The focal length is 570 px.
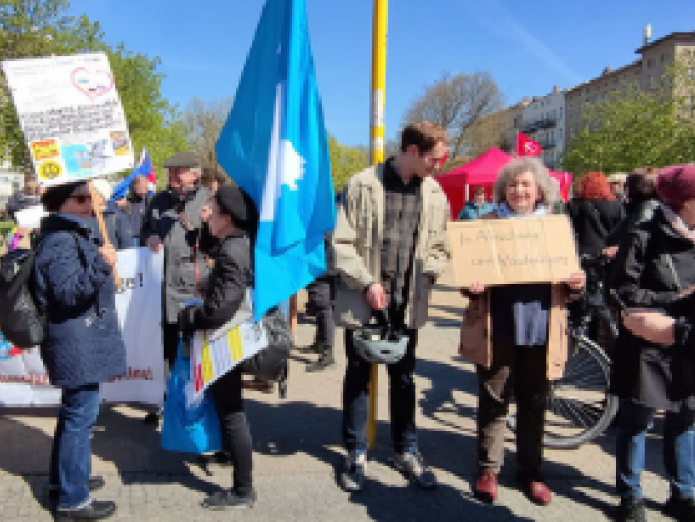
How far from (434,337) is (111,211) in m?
4.14

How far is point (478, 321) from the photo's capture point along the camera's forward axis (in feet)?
11.0

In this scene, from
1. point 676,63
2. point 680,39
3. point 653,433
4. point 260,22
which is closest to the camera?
point 260,22

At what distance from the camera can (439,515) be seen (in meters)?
3.22

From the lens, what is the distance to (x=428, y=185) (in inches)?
138

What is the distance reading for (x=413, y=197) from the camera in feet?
11.3

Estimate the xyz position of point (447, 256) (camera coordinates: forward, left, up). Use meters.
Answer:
(3.48, -0.61, 0.03)

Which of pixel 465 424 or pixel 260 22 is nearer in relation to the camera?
pixel 260 22

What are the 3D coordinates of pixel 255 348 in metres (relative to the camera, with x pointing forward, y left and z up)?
(3.00, 0.49, -0.46)

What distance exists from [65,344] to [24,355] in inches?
69.8

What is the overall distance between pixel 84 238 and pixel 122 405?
7.52 ft

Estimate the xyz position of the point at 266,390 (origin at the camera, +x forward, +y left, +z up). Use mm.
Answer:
(4975, 713, -1128)

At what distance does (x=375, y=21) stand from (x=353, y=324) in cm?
189

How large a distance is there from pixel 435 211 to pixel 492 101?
49104 mm

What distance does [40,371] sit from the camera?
14.1ft

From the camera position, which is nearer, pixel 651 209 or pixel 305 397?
pixel 651 209

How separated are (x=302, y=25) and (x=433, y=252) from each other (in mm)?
1489

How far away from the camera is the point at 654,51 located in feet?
220

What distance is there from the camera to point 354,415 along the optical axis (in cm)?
352

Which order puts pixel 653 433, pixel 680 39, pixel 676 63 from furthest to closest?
1. pixel 680 39
2. pixel 676 63
3. pixel 653 433

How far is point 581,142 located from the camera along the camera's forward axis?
1773 inches

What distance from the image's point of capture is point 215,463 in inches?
148

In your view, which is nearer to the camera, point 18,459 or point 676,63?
point 18,459
